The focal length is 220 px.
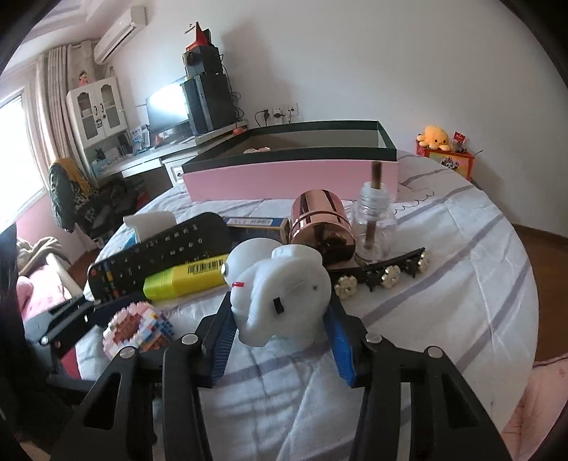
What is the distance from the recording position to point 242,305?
9.3 cm

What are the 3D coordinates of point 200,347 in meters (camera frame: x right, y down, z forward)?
(-0.029, 0.039, 0.071)

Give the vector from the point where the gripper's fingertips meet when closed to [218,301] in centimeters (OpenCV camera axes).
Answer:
(-4.3, 0.4, 1.5)

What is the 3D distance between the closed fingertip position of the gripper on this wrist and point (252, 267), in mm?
41

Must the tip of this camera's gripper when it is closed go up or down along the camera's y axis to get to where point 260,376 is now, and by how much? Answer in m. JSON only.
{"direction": "down", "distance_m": 0.032}

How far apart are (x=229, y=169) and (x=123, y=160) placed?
1.966m

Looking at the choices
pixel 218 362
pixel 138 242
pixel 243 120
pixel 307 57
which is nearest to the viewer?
pixel 218 362

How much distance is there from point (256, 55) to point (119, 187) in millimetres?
1678

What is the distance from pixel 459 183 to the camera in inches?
8.64

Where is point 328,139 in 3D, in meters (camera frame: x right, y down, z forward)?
(0.097, -0.208, 0.397)

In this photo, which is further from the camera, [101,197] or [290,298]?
[101,197]

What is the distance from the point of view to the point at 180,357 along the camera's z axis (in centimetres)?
6.3

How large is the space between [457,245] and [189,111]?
1365 mm

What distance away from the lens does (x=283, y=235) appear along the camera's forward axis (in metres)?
0.182

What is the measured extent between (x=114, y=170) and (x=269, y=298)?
193.2cm

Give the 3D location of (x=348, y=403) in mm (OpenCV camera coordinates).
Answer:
(31, 73, 76)

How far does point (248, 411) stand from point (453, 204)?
0.262 m

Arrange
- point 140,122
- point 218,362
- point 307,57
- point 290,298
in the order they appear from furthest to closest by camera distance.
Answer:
1. point 140,122
2. point 307,57
3. point 290,298
4. point 218,362

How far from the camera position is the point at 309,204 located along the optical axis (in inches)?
6.06

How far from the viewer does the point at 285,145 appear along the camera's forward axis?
0.434 m

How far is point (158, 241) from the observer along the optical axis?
168 millimetres

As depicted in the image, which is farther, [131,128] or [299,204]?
[131,128]

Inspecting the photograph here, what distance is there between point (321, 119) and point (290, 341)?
134.3 centimetres

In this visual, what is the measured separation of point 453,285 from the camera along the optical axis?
0.364ft

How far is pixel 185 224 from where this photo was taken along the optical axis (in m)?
0.176

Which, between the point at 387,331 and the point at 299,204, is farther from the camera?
the point at 299,204

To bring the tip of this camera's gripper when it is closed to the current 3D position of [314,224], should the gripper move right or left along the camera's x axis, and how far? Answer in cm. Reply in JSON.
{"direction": "right", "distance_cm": 2.1}
